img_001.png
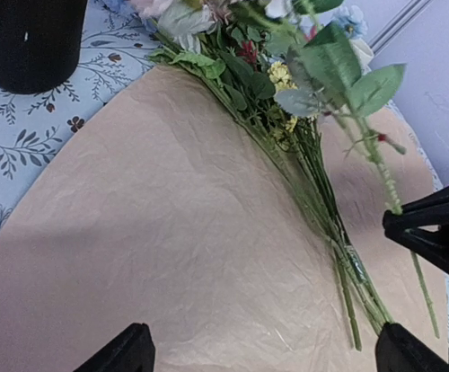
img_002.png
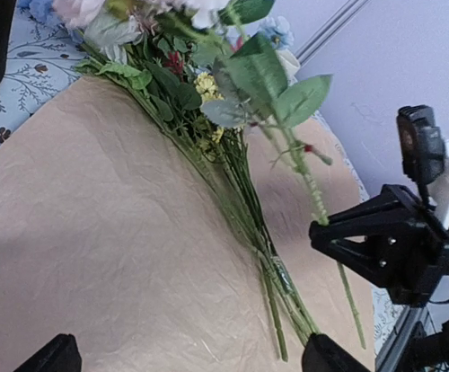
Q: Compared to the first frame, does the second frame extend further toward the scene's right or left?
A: right
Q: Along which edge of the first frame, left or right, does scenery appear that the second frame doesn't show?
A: left
